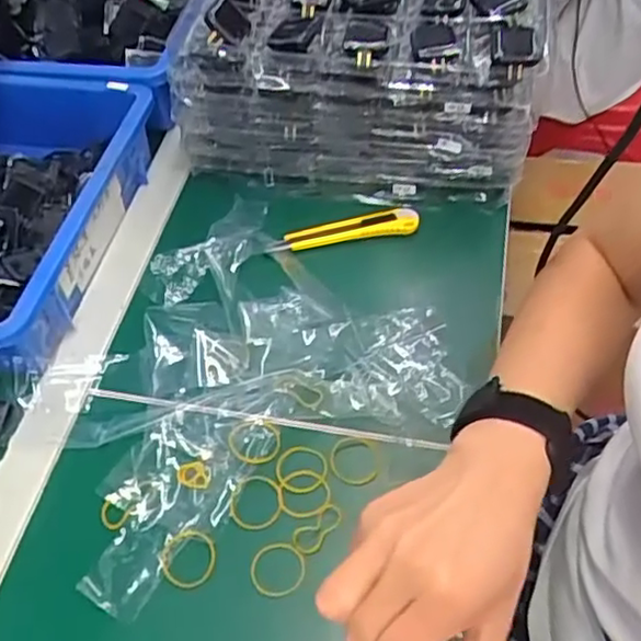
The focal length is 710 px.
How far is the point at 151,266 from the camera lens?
59.5 centimetres

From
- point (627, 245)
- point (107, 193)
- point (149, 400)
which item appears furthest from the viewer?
point (107, 193)

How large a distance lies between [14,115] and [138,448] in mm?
392

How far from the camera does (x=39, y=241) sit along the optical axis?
0.595 metres

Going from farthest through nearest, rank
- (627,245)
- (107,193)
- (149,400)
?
(107,193) → (149,400) → (627,245)

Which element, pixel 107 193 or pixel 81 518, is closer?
pixel 81 518

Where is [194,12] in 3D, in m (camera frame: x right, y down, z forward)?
(-0.108, -0.265, 0.609)

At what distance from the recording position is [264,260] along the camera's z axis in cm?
57.1

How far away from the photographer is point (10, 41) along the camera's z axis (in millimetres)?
685

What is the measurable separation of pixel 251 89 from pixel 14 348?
0.273 m

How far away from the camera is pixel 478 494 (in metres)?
0.332

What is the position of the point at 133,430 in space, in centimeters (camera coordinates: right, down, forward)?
(-13.1, 7.6, 49.2)

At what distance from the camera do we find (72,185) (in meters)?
0.637

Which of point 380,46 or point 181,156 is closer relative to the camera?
point 380,46

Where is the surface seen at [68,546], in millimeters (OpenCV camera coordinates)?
(-165, 147, 460)

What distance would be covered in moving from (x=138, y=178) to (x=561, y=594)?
49.7 centimetres

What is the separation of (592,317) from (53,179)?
455 mm

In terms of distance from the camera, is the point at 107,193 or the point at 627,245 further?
the point at 107,193

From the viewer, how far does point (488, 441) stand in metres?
0.363

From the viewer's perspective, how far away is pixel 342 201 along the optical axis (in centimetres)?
63.1

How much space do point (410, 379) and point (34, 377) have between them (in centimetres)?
28.1

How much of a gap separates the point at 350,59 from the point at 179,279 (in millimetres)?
223

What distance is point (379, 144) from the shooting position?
58.7 cm
